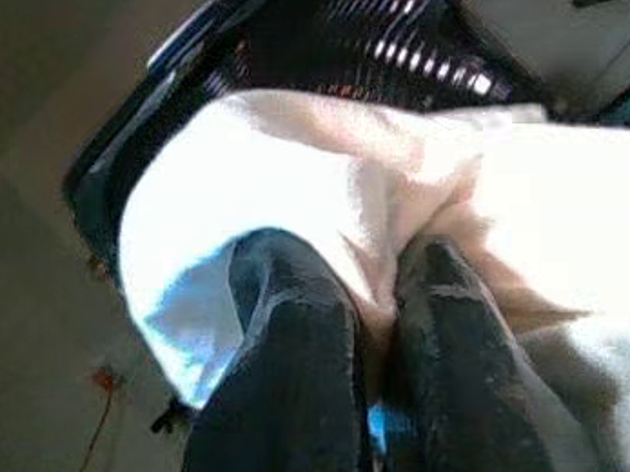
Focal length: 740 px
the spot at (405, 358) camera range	0.073 meters
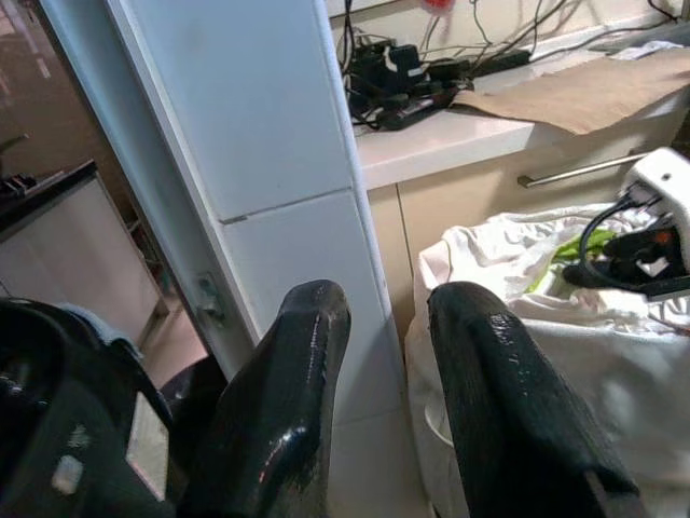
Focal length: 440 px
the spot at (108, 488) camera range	0.282 meters
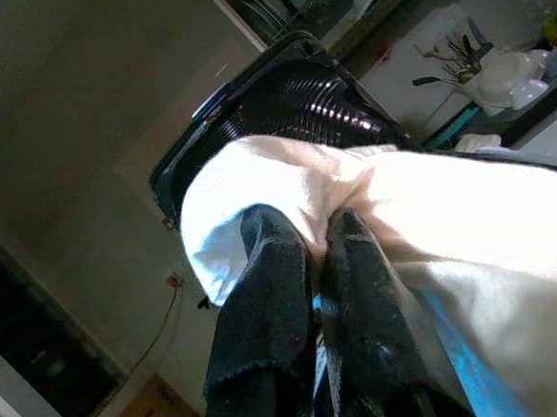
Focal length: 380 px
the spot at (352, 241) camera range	0.076 meters
